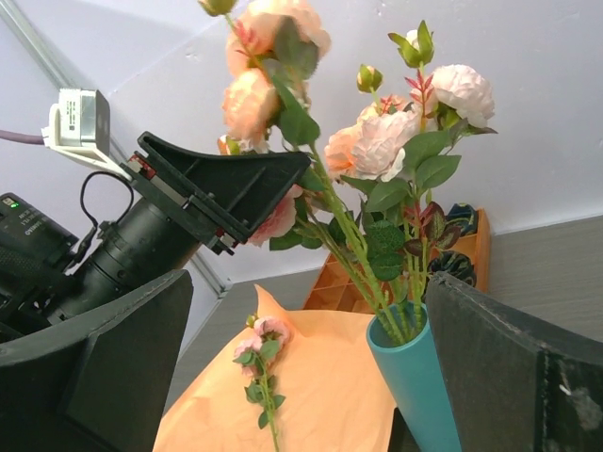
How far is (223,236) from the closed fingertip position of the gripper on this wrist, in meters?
0.144

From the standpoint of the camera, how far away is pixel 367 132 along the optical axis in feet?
1.129

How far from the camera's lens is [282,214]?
334 millimetres

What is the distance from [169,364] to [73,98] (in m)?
0.229

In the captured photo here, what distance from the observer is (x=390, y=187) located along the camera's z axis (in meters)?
0.345

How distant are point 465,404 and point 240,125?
236mm

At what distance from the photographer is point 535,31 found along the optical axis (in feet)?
1.946

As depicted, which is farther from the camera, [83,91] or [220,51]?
[220,51]

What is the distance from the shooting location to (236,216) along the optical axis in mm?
293

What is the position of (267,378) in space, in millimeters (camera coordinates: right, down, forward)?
(-64, 284, 757)

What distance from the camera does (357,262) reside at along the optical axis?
0.372 metres

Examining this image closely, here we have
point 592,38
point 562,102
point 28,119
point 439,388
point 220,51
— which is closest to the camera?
point 439,388

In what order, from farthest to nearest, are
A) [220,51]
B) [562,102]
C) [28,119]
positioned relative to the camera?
[28,119] > [220,51] > [562,102]

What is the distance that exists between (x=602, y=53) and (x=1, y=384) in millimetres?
757

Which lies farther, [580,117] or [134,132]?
[134,132]

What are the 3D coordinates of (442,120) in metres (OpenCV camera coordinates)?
(0.121, -0.091, 0.348)

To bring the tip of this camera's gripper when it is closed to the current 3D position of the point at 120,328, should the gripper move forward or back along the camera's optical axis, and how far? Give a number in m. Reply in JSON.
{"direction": "back", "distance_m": 0.052}

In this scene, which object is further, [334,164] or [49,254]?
[334,164]

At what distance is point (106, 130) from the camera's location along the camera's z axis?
306mm

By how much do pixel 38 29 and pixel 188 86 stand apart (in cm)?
40.2

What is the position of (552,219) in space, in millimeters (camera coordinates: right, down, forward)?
(459, -11, 726)

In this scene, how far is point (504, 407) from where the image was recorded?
88 millimetres

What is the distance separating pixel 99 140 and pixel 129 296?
0.213 meters

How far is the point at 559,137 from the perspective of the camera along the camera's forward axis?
66.1 cm

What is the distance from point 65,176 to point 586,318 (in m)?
1.058

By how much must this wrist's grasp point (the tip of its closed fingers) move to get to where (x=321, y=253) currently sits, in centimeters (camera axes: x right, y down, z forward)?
(4.9, 4.9, 85.8)

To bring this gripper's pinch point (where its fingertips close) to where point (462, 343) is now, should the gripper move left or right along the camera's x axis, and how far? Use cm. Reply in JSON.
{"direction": "right", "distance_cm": 4.4}
